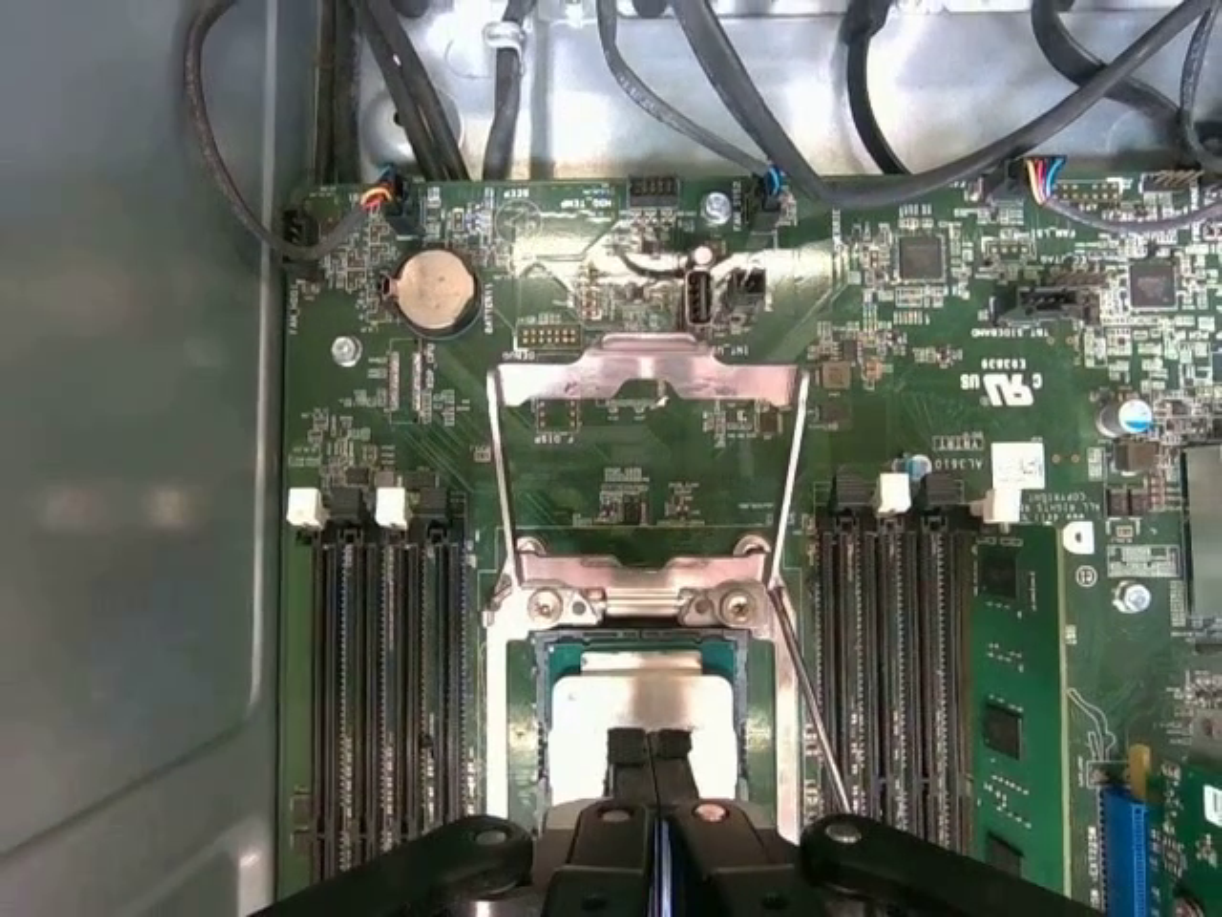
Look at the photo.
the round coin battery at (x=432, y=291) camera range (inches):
7
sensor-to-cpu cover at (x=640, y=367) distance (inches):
7
